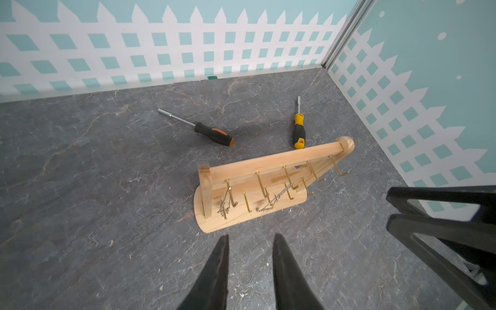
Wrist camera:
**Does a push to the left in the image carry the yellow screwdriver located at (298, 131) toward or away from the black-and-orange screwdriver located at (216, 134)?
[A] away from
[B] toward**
[B] toward

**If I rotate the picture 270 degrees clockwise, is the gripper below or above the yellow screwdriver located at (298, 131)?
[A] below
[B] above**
[A] below

